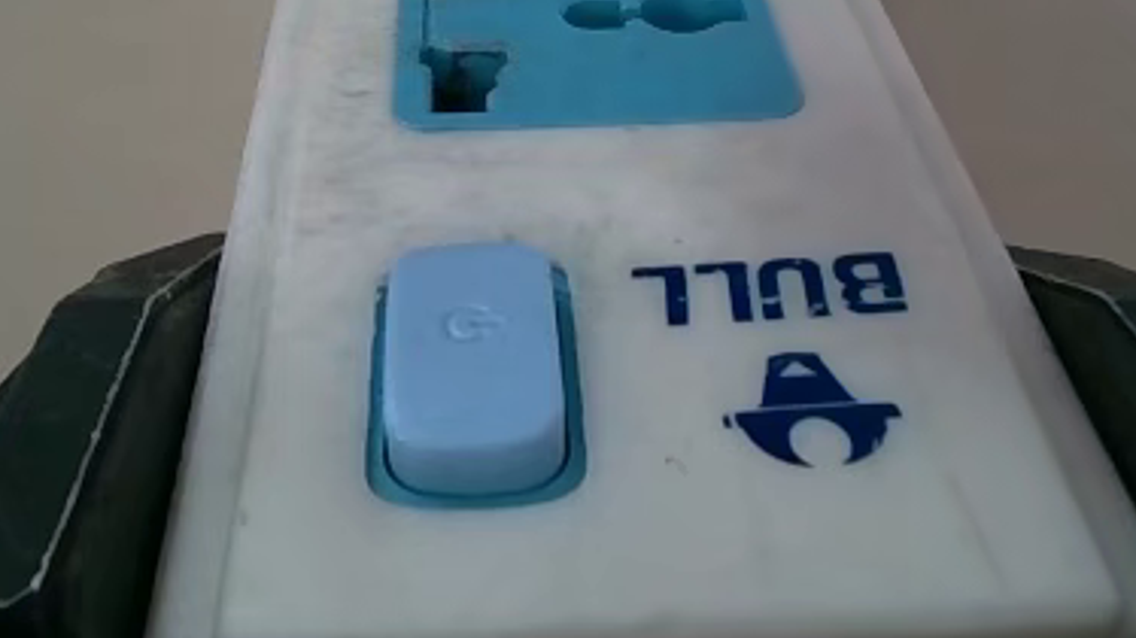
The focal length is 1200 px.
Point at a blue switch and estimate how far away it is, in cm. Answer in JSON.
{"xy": [469, 426], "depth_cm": 6.8}
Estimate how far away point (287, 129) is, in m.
0.09
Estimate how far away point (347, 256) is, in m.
0.08
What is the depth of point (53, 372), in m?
0.07
